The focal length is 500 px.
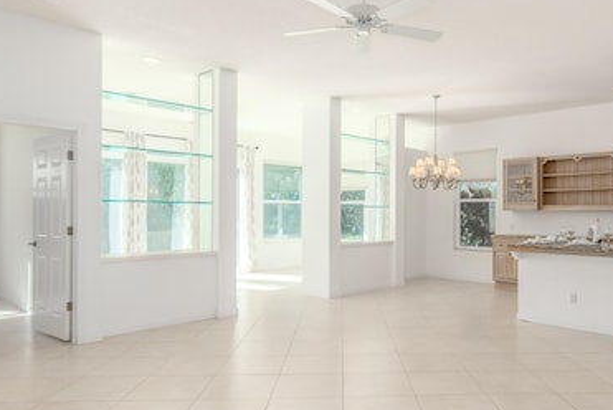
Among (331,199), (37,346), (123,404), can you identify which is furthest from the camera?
(331,199)

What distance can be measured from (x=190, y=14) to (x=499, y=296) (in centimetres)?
630

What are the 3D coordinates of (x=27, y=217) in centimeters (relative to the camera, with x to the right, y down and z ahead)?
(-394, 17, 749)

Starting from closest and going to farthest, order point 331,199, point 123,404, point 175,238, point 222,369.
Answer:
1. point 123,404
2. point 222,369
3. point 175,238
4. point 331,199

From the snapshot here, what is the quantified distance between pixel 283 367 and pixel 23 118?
3.37 meters

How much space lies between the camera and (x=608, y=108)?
26.1 ft

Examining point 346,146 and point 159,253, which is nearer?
point 159,253

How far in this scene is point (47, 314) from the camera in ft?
19.1

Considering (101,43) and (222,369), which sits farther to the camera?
(101,43)

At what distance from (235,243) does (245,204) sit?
496cm

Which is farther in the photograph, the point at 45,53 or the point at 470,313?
the point at 470,313

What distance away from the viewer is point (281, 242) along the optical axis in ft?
40.7

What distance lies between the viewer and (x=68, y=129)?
17.5 ft

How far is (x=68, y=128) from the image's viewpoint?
5275 mm

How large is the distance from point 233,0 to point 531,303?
4.96m

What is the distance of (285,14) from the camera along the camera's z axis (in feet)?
15.0

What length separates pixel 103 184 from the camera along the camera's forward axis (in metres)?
5.67

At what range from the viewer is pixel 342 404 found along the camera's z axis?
11.7 ft

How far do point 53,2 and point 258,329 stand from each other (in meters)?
3.88

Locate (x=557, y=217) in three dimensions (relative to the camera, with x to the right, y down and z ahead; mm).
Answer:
(4458, 217, 8509)

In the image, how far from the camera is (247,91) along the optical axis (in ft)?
25.5

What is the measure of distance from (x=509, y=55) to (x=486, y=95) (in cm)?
193

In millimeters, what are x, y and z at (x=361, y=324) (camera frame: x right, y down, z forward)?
(686, 1462, 6094)
